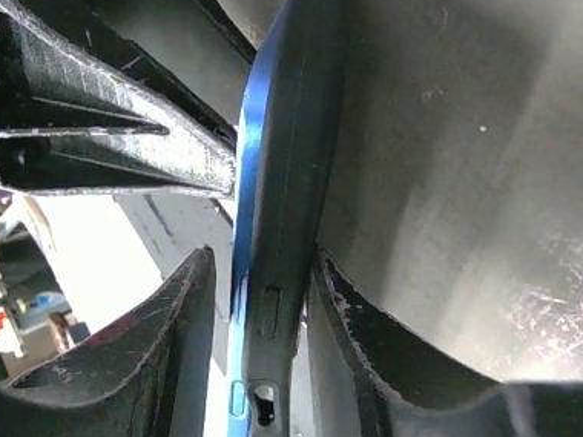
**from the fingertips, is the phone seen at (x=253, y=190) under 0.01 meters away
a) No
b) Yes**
a

